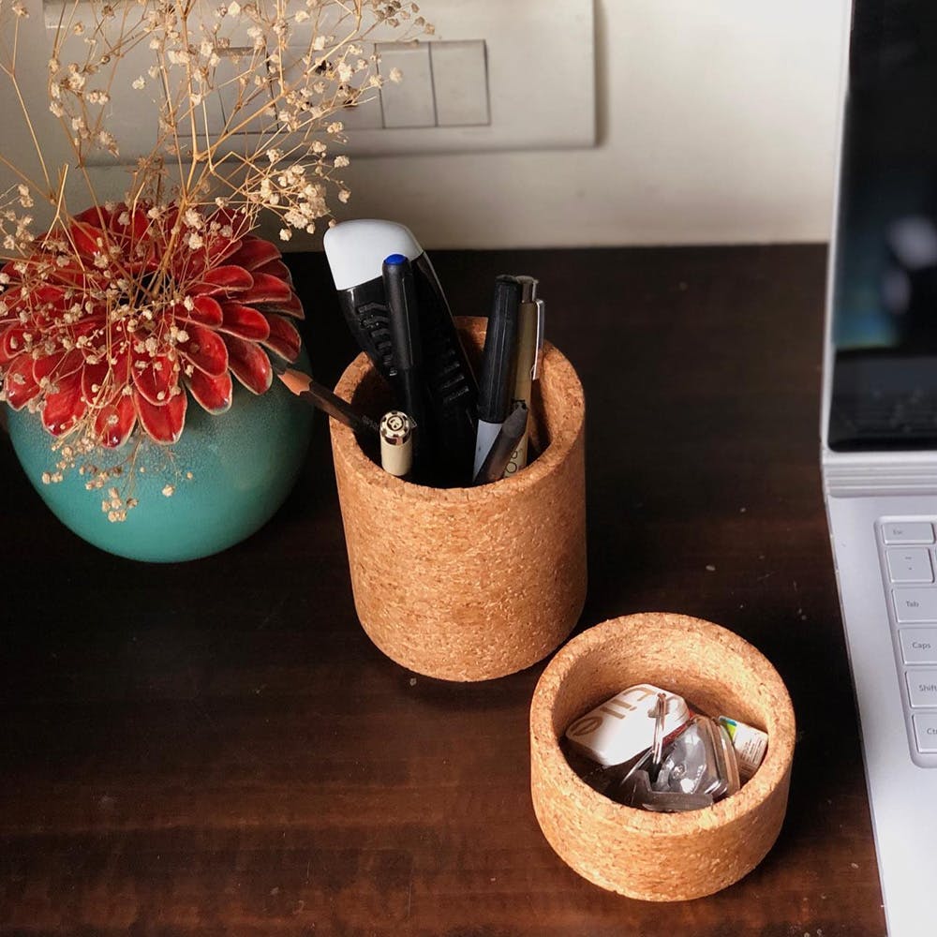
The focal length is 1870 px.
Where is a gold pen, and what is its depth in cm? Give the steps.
Location: (527, 361)
Edges: (513, 473), (532, 278)
Apparent span = √((532 - 513)² + (473 - 278)²) = 196 px
Actual span ≈ 6.5 cm
Distance from the camera = focal length · actual span / apparent span = 1870 · 6.5 / 196 = 62.0 cm
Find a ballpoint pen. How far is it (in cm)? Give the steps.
Location: (407, 346)
Edges: (395, 254), (418, 469)
Apparent span = √((418 - 395)² + (469 - 254)²) = 216 px
Actual span ≈ 7.1 cm
Distance from the camera = focal length · actual span / apparent span = 1870 · 7.1 / 216 = 61.5 cm
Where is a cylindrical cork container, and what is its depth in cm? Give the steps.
Location: (468, 538)
Edges: (440, 676), (485, 321)
Apparent span = √((485 - 440)² + (676 - 321)²) = 358 px
Actual span ≈ 11.8 cm
Distance from the camera = focal length · actual span / apparent span = 1870 · 11.8 / 358 = 61.6 cm
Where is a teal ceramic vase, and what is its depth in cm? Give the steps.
Location: (182, 478)
Edges: (47, 503), (305, 453)
Apparent span = √((305 - 47)² + (503 - 453)²) = 263 px
Actual span ≈ 9.1 cm
Distance from the camera = focal length · actual span / apparent span = 1870 · 9.1 / 263 = 64.7 cm
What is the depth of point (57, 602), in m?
0.689
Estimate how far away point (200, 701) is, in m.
0.653
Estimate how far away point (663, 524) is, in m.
0.702
